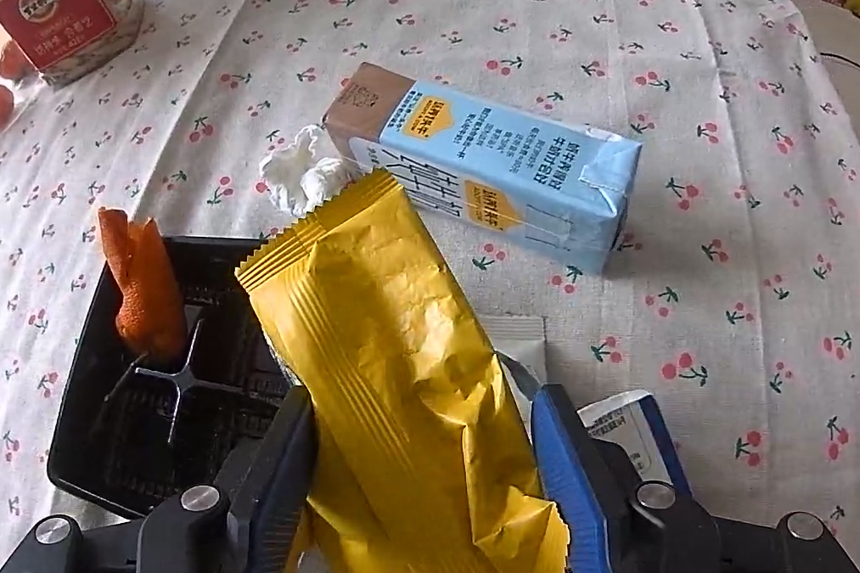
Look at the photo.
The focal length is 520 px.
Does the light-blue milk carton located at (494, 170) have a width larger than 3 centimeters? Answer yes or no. yes
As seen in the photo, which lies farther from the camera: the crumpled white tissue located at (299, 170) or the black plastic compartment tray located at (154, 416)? Farther: the crumpled white tissue
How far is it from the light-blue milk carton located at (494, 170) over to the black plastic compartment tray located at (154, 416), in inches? Best guess: 6.7 inches.
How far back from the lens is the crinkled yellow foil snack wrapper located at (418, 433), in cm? Around 10.9 centimeters.
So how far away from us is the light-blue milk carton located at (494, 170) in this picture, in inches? The light-blue milk carton located at (494, 170) sits about 6.8 inches away.
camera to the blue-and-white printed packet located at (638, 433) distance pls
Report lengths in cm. Estimated at 14.4 centimeters.
